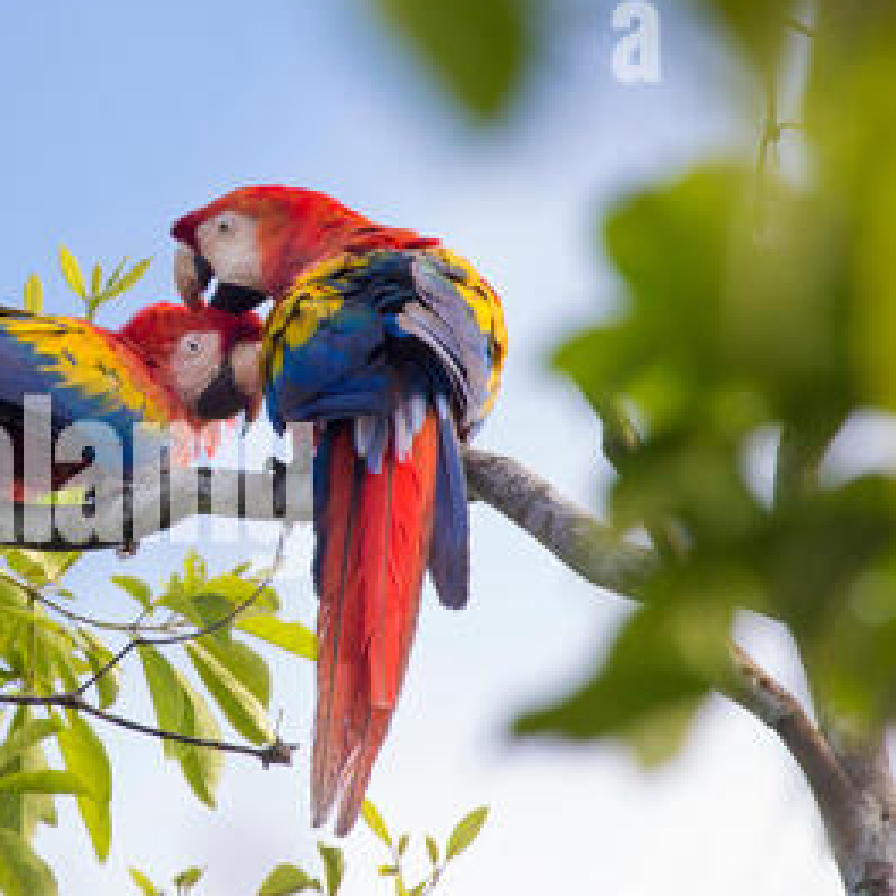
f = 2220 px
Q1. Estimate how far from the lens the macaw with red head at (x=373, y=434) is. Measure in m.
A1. about 2.34 m

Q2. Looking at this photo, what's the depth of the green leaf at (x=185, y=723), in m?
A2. about 2.57 m

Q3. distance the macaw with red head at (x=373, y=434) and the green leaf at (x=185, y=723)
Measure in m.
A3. about 0.44 m

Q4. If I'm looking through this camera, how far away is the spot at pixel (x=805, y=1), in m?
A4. about 1.09 m

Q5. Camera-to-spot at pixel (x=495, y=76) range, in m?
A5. about 1.08 m

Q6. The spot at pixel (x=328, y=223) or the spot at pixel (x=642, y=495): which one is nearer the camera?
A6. the spot at pixel (x=642, y=495)

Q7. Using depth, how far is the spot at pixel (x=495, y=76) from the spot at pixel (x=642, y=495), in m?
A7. about 0.23 m

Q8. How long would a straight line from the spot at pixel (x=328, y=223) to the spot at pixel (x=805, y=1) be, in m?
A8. about 1.83 m

